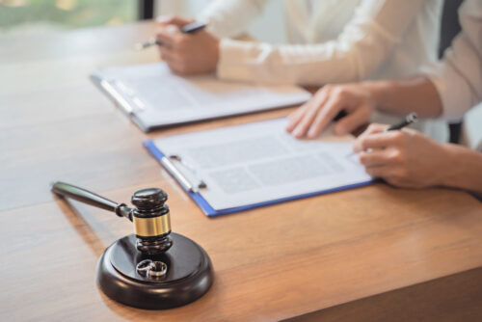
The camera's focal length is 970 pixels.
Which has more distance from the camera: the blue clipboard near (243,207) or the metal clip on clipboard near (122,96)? the metal clip on clipboard
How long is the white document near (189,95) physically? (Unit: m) roughly 0.30 m
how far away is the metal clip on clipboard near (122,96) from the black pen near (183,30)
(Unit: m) roughly 0.19 m
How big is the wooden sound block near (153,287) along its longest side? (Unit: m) roughly 0.11 m
